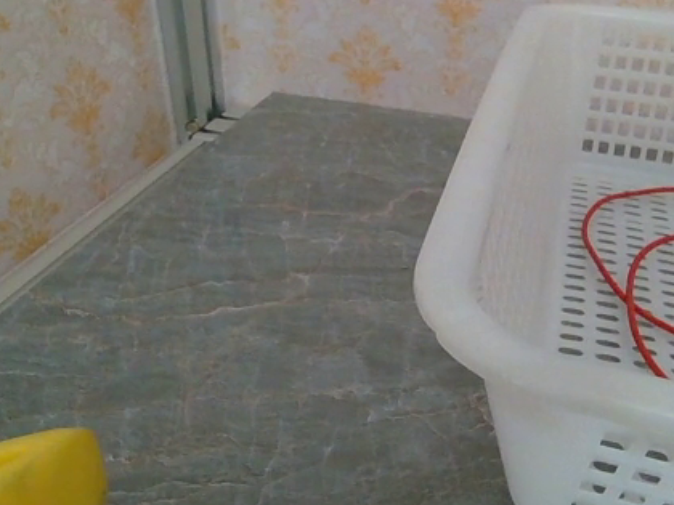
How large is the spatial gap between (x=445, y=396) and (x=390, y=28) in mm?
327

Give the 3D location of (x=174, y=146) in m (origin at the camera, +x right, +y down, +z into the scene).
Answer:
(-0.137, -0.090, 0.547)

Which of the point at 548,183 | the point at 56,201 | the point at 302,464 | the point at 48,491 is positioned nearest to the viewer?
the point at 48,491

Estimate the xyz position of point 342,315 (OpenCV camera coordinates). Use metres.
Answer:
(0.003, 0.029, 0.301)

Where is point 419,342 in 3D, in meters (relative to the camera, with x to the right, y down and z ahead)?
(0.038, 0.040, 0.284)

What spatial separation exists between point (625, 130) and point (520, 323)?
208mm

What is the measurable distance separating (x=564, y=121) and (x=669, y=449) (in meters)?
0.32

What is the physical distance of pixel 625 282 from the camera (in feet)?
1.01

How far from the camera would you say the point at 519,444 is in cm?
16.9

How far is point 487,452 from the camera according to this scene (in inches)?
9.17

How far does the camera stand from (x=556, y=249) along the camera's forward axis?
1.080 ft

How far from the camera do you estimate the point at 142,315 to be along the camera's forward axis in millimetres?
306

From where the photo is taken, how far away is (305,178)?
0.42 m

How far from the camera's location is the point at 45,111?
0.42 m

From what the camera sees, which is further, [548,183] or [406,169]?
[406,169]

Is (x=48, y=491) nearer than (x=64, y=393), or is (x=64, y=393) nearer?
(x=48, y=491)

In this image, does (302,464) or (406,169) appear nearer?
(302,464)

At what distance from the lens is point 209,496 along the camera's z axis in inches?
8.83

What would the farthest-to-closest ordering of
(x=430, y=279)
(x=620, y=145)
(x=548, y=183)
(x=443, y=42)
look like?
(x=443, y=42) > (x=620, y=145) > (x=548, y=183) > (x=430, y=279)

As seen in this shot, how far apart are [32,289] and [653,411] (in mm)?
294

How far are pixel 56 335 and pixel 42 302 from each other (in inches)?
1.12

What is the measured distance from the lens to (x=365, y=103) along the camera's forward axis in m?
0.53
